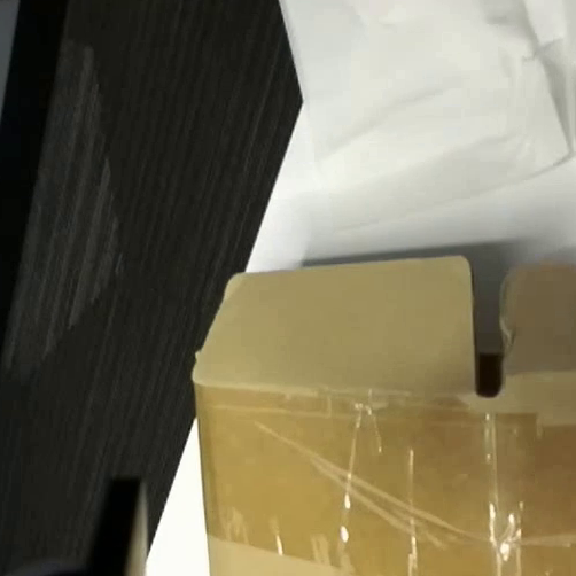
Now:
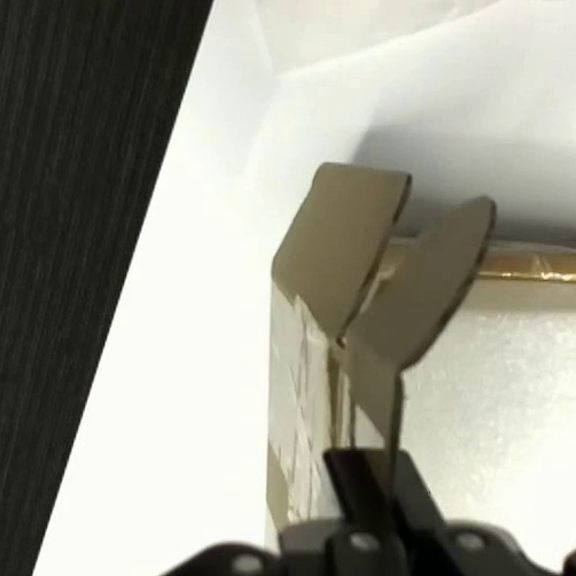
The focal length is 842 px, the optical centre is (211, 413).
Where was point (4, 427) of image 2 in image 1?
hidden
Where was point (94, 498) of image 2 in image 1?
out of view
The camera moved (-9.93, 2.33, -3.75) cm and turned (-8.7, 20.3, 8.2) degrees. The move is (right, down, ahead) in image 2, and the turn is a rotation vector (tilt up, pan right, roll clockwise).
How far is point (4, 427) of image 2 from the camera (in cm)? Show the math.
Match in image 1: hidden, so can't triangulate
Estimated depth: about 139.8 cm
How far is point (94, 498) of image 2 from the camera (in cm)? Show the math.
Match in image 1: out of view, so can't triangulate
Estimated depth: about 41.7 cm
